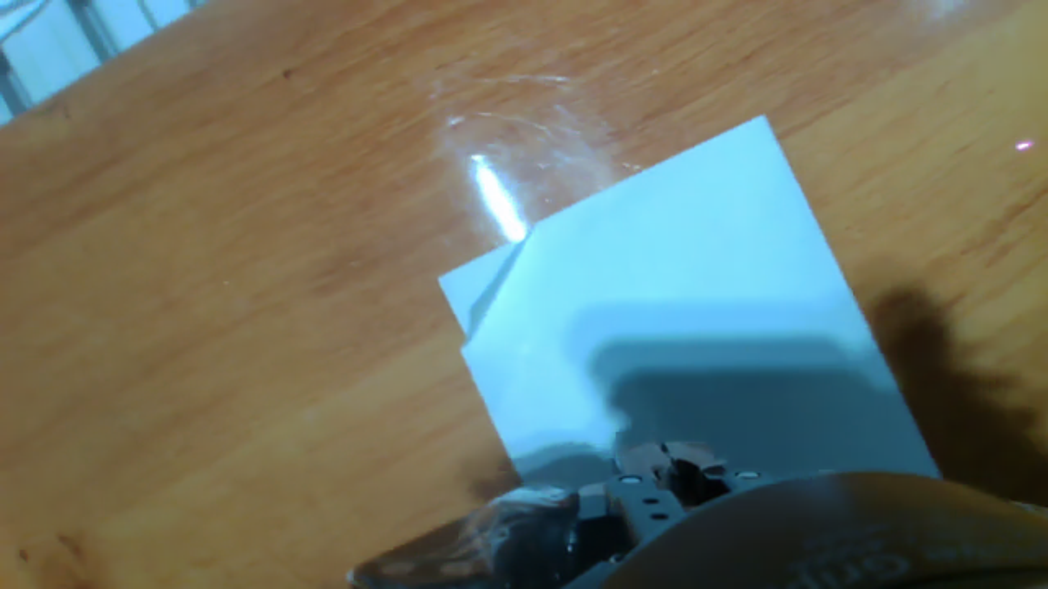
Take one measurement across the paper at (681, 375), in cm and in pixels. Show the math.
Physical span ≈ 15.1 cm
Endpoints: (512, 457), (851, 294)
Span in pixels = sqrt((851 - 512)^2 + (457 - 294)^2) = 376 px
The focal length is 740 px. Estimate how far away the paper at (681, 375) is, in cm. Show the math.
Depth = focal length * physical span / span in pixels = 740 * 15.1 / 376 = 29.7 cm
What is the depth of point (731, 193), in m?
0.297
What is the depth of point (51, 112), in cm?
31.0
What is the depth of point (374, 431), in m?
0.308
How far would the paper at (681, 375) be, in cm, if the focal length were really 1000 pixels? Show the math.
Depth = focal length * physical span / span in pixels = 1000 * 15.1 / 376 = 40.2 cm
